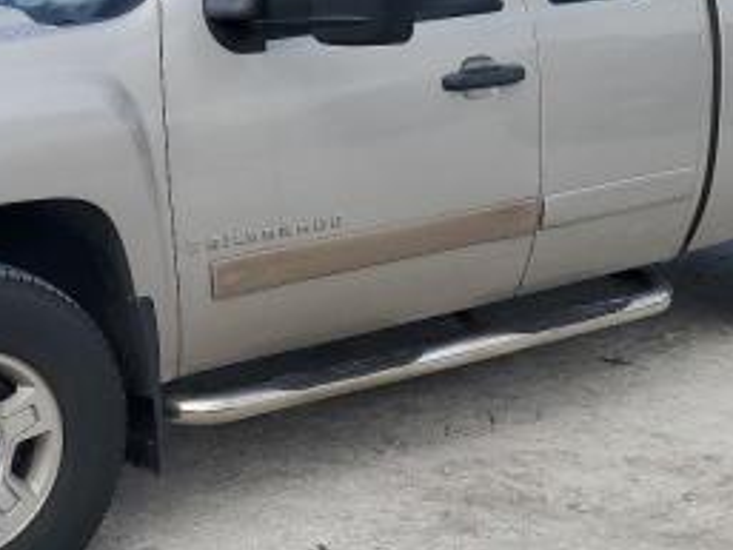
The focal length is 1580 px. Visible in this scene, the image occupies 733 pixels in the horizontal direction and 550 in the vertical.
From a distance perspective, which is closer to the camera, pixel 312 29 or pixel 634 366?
pixel 312 29

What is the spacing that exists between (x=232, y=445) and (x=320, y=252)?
0.94m

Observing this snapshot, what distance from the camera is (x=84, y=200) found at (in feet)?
11.6

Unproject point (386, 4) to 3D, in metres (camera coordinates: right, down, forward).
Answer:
(0.04, -0.62, 3.64)

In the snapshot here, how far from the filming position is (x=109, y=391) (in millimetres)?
3587

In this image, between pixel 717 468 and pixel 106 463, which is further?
pixel 717 468

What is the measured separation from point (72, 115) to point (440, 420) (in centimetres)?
187

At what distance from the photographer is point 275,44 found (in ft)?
12.6

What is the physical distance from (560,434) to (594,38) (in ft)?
3.86

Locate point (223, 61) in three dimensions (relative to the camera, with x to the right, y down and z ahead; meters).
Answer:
(-0.34, -0.51, 3.74)

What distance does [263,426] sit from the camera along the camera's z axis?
4.85m

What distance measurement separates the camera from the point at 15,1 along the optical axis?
12.6ft

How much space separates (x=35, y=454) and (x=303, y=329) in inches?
33.6

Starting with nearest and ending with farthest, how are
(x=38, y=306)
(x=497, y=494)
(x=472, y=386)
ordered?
(x=38, y=306), (x=497, y=494), (x=472, y=386)

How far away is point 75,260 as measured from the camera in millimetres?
3766

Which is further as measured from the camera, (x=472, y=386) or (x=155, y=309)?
(x=472, y=386)

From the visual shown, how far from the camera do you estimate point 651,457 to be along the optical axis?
15.3 feet

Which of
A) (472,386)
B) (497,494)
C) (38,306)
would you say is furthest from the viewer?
(472,386)

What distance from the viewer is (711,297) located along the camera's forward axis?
21.0 feet

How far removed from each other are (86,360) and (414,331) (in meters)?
2.03

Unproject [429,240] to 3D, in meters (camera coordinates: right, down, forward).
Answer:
(0.16, -0.09, 4.25)

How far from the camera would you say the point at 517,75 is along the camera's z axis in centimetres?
433

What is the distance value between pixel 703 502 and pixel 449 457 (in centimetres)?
71
